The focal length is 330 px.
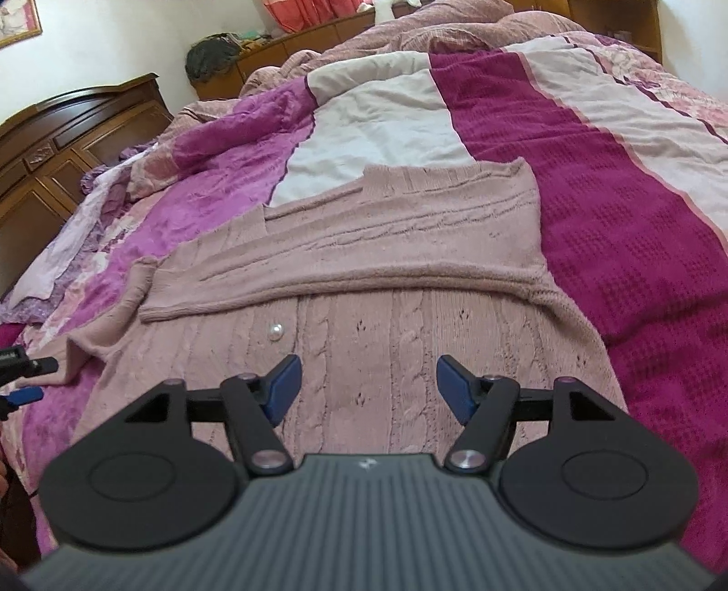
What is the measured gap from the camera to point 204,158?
72.9cm

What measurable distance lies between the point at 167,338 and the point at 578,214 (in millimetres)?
405

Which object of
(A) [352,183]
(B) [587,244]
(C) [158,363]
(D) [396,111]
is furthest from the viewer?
(D) [396,111]

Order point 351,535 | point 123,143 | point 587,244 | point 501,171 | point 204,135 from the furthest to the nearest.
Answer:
point 123,143
point 204,135
point 501,171
point 587,244
point 351,535

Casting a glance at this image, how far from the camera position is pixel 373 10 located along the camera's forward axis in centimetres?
173.7

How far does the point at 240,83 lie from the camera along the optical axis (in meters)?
2.06

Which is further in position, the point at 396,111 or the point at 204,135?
the point at 204,135

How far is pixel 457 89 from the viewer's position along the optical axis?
53.8 cm

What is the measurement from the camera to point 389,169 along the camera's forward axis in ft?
1.24

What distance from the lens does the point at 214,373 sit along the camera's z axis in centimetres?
24.2

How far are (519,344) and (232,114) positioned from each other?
783mm

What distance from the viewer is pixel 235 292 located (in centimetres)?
30.2

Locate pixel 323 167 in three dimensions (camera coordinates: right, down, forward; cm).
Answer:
(-6.7, -16.4, 47.4)

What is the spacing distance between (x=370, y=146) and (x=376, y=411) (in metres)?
0.42

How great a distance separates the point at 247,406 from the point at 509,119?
18.77 inches

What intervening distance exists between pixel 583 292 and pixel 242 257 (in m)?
0.32

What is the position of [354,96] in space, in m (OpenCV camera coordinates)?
(-0.031, -0.380, 0.632)

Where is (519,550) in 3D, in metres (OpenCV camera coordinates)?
(0.021, 0.039, 0.033)

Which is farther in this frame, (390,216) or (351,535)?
(390,216)

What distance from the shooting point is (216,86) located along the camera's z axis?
6.763ft

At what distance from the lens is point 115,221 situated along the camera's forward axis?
75.2 cm

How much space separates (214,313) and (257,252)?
83mm

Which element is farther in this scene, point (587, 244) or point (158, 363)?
point (158, 363)
